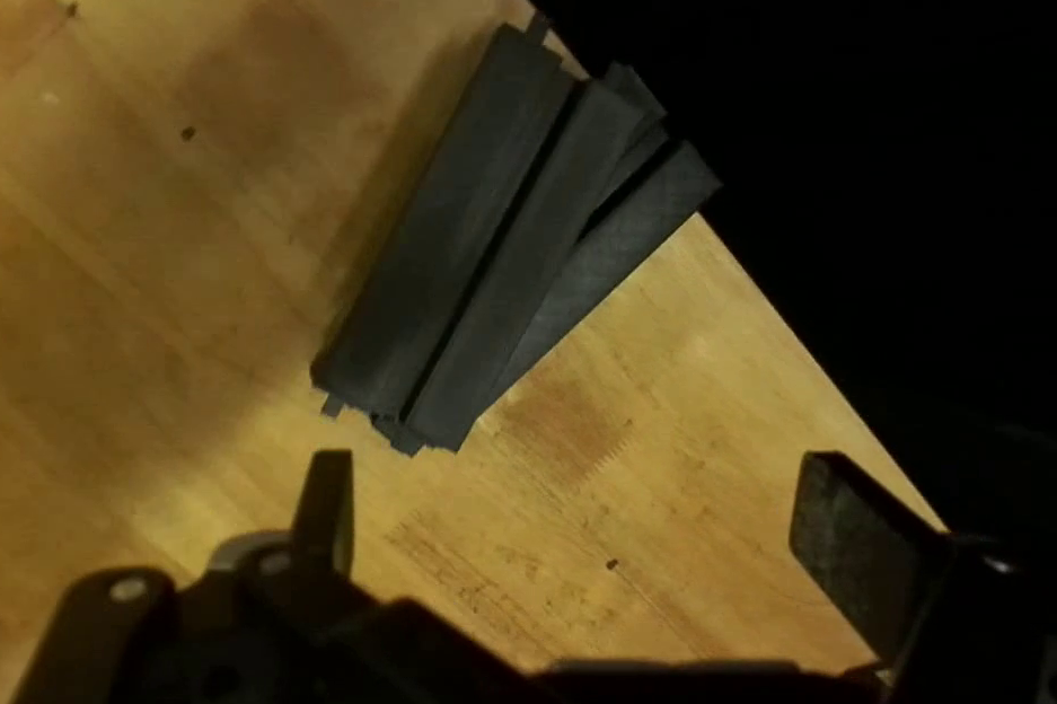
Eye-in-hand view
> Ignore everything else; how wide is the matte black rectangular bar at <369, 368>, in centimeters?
3.8
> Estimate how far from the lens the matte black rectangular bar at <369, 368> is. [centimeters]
35.7
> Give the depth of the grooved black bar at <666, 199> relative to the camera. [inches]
13.9
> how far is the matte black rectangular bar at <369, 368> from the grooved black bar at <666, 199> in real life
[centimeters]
14.6
